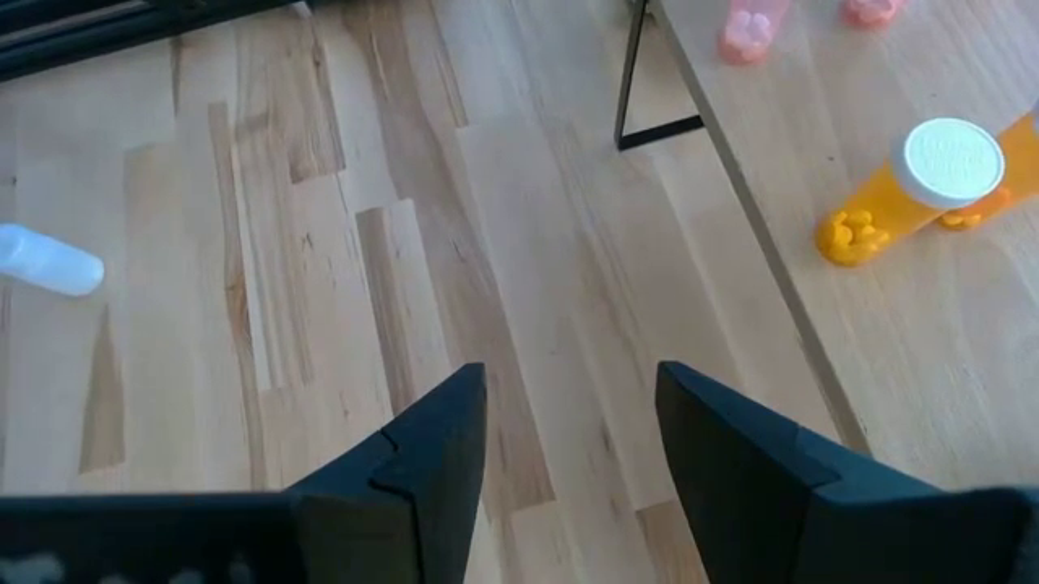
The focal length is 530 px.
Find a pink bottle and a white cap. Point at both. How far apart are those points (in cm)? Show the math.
Pink bottle: pixel (749, 26), depth ~ 23.4 cm
White cap: pixel (950, 164), depth ~ 14.7 cm
Offset in the image plane ~ 8.6 cm
Depth offset = 23.4 - 14.7 = 8.7 cm
Distance = sqrt(offset in the image plane**2 + depth offset**2) = sqrt(8.6**2 + 8.7**2) = 12.2 cm
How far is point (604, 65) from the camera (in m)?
0.412
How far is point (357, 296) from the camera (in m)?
0.369
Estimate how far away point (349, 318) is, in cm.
36.4
